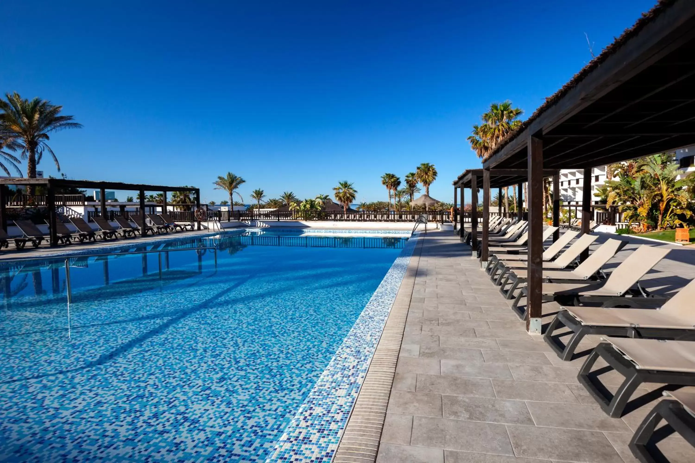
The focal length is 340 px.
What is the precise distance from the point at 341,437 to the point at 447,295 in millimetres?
3889

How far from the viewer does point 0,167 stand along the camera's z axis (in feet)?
78.5

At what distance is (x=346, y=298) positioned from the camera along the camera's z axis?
7176 millimetres

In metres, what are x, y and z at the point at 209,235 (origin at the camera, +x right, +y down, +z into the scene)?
(-7.52, 0.22, 18.53)

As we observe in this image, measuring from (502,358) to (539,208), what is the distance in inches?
68.8

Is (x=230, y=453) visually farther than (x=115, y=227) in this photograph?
No

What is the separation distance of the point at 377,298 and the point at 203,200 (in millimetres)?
76262

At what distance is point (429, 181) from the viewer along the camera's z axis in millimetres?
42875

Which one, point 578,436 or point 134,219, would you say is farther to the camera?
point 134,219

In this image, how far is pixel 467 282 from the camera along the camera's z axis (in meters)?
6.75

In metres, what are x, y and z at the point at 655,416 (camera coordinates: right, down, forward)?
(1.71, 1.03, 1.90)

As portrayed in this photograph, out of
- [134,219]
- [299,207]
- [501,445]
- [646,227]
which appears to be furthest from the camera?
[299,207]

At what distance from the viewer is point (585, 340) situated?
151 inches

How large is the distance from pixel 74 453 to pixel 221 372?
1478 millimetres

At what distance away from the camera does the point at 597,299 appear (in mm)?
4102

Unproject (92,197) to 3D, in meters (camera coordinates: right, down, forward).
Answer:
(-28.53, -3.79, 38.16)

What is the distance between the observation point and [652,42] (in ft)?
6.76

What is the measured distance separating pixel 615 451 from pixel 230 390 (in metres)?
3.30

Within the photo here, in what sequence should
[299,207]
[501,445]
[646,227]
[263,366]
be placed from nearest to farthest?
[501,445]
[263,366]
[646,227]
[299,207]

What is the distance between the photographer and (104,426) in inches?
120

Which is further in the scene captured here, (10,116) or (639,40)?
(10,116)

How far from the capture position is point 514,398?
2648 mm

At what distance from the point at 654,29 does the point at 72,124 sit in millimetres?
27359
